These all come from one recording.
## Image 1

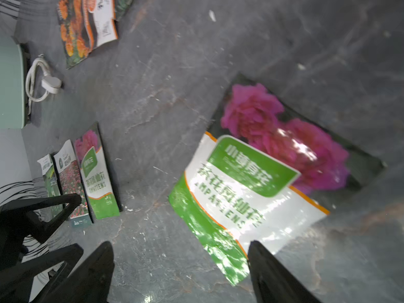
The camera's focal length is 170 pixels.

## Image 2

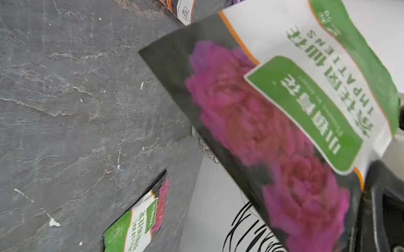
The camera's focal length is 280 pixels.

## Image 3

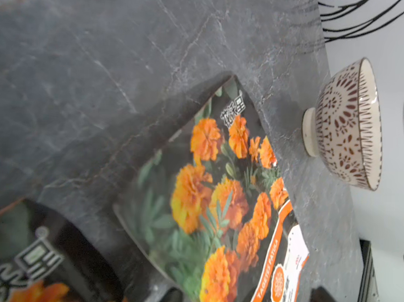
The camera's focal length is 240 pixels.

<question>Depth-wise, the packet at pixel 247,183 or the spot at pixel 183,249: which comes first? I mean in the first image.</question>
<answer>The packet at pixel 247,183.</answer>
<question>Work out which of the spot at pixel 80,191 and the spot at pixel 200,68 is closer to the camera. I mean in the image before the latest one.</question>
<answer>The spot at pixel 200,68.</answer>
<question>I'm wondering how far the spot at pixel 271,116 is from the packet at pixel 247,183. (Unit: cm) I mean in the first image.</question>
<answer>5.3 centimeters.</answer>
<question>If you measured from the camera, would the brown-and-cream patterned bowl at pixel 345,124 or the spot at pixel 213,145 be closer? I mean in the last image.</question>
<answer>The spot at pixel 213,145.</answer>
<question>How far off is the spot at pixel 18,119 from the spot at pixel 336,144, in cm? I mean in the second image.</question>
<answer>19.8 centimeters.</answer>
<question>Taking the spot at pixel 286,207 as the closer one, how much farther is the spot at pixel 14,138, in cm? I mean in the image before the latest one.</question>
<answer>10.5 centimeters.</answer>
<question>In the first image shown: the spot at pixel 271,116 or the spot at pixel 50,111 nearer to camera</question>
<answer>The spot at pixel 271,116.</answer>
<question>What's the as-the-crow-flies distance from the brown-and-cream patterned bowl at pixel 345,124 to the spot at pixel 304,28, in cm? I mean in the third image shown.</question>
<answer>13.0 centimeters.</answer>
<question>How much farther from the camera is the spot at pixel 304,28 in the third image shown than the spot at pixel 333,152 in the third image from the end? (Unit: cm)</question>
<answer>12.6 centimeters.</answer>
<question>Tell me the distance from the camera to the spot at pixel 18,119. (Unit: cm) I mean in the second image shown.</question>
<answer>20.1 centimeters.</answer>
